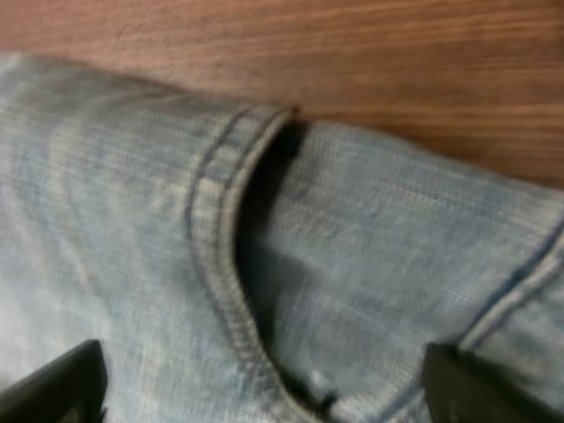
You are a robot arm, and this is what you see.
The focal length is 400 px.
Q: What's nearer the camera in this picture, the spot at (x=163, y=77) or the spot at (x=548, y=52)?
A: The spot at (x=548, y=52), it seems.
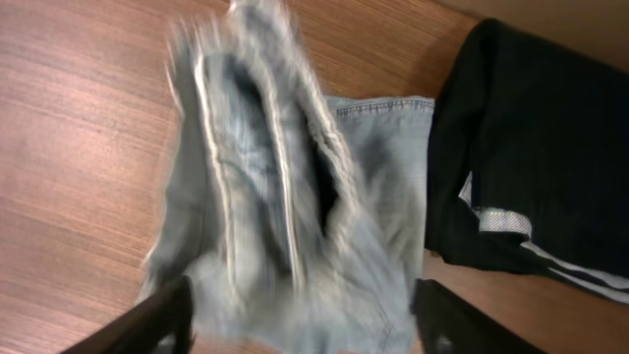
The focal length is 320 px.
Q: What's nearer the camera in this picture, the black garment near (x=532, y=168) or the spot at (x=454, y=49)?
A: The black garment near (x=532, y=168), it seems.
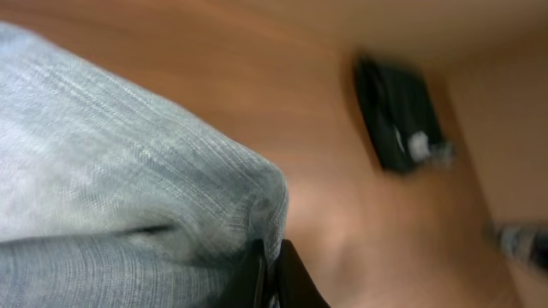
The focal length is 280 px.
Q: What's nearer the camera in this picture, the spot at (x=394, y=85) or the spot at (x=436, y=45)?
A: The spot at (x=394, y=85), it seems.
